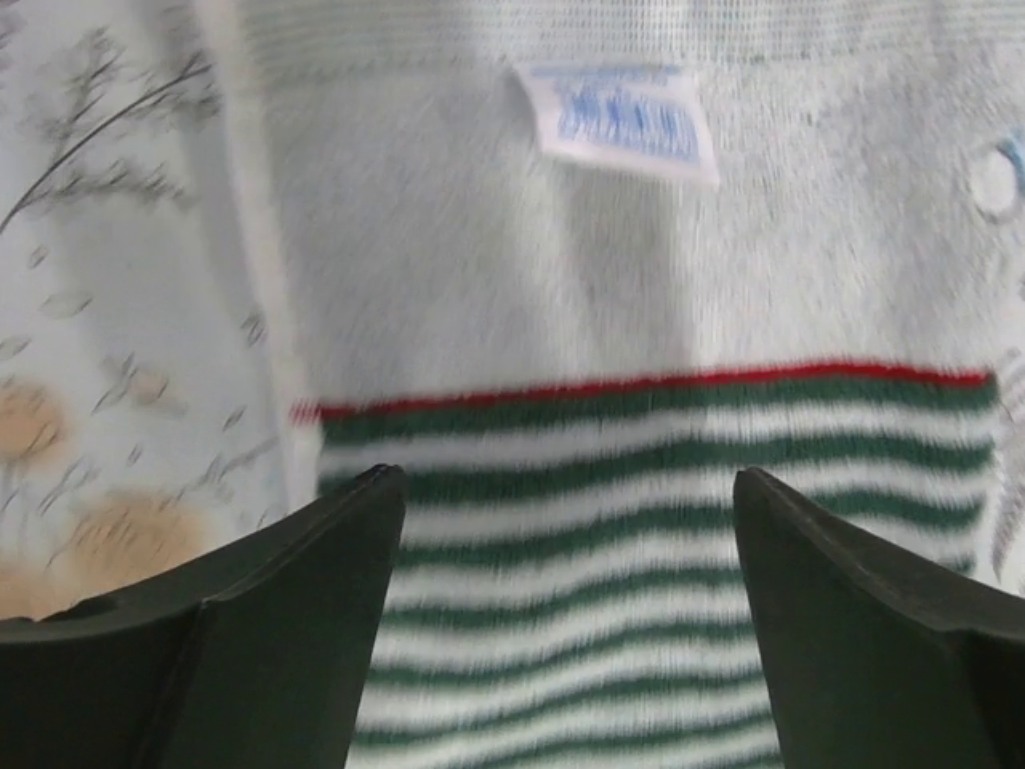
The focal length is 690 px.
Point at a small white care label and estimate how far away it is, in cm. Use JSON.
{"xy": [620, 120], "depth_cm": 16.9}
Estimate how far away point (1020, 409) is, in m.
0.212
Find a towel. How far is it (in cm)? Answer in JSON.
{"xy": [578, 335], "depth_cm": 18.0}
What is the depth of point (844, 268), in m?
0.189
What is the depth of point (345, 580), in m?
0.114
